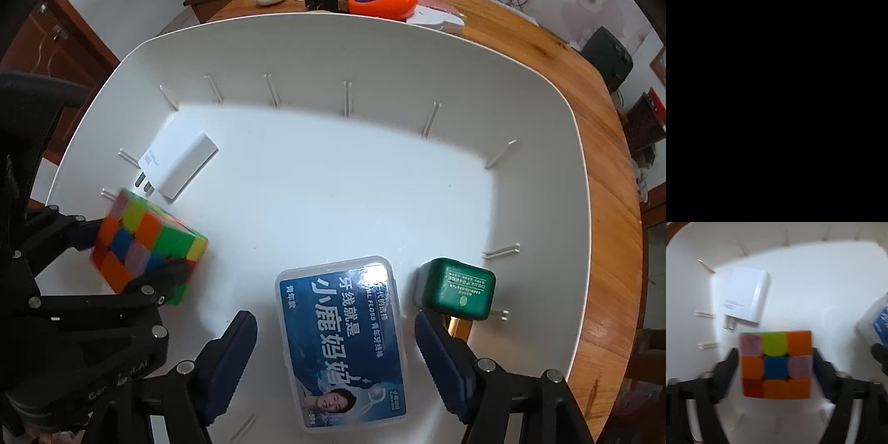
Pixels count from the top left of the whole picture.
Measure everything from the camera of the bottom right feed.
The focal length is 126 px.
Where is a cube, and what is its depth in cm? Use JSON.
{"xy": [775, 363], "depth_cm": 8.5}
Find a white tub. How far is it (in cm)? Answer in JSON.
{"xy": [813, 232], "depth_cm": 12.6}
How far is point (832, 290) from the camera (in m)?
0.137
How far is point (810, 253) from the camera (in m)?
0.145
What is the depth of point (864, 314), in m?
0.127
